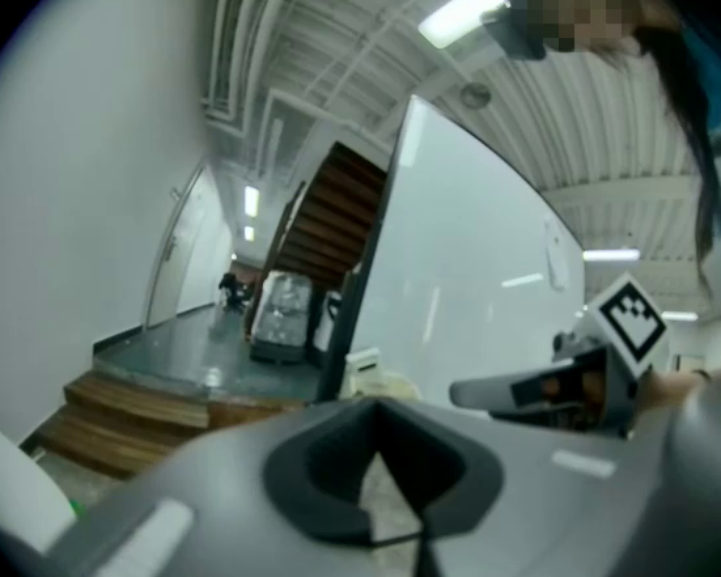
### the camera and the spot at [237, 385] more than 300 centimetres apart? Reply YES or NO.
NO.

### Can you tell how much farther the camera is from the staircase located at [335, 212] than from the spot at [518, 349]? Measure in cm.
221 centimetres.

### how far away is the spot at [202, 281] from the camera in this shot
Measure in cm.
346 centimetres.

